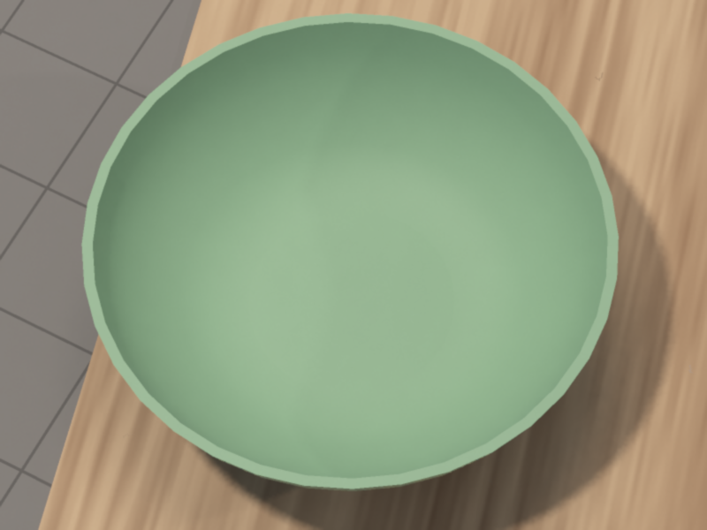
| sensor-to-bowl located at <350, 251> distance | 80.0cm |
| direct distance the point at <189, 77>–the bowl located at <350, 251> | 7.0cm |
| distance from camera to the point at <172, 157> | 79.2cm |
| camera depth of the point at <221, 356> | 78.3cm |
